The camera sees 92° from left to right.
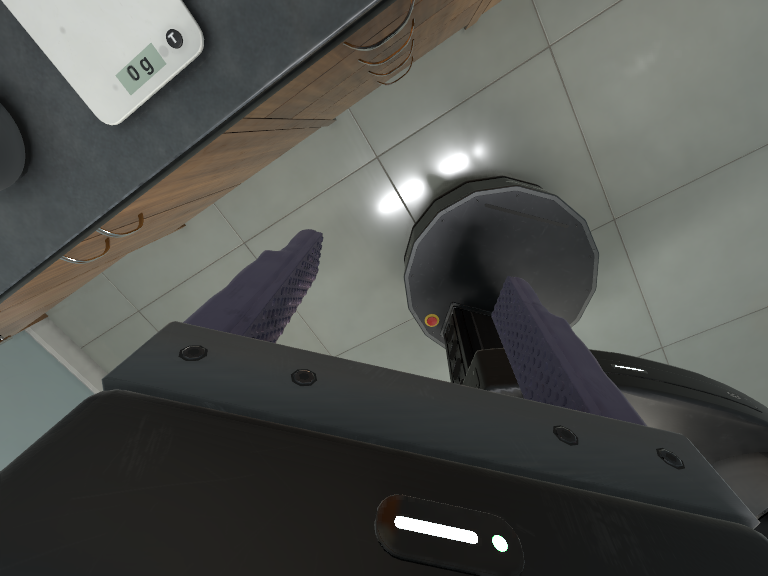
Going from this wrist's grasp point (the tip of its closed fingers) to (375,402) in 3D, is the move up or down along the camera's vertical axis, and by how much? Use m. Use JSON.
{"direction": "down", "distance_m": 0.027}

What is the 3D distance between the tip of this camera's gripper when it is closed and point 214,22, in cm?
41.5

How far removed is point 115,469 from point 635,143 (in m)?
1.494

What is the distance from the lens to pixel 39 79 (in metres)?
0.444

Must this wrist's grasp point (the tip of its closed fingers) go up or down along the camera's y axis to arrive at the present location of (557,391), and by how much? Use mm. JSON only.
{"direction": "down", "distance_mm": 38}

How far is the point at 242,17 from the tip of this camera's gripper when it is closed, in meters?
0.401

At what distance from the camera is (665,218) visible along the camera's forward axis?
1.271 metres

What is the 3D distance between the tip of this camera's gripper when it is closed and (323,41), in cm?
35.7

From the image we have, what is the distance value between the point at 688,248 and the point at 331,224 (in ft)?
4.201

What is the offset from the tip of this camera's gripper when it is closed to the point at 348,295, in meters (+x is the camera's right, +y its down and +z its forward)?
(-0.155, 0.036, 1.290)

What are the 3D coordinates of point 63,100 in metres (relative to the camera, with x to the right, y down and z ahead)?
(-0.393, -0.230, 0.452)

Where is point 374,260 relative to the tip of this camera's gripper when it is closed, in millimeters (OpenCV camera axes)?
(-49, -99, 1221)

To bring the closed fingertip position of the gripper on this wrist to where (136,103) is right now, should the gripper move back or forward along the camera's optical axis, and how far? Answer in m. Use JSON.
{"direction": "forward", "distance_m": 0.245}

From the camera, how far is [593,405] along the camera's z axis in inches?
3.91

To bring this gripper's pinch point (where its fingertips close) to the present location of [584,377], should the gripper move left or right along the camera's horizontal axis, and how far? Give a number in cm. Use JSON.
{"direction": "right", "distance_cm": 4.7}

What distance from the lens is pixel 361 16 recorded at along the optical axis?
15.68 inches

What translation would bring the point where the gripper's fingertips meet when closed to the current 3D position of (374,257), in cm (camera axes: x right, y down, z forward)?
(-4.9, -11.0, 121.6)

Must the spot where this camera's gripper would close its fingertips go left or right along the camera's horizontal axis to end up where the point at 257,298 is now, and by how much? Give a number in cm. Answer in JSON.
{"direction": "left", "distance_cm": 5.1}

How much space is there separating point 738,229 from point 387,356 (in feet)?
4.407

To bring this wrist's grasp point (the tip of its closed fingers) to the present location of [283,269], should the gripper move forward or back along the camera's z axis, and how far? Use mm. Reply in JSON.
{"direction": "back", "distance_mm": 52}
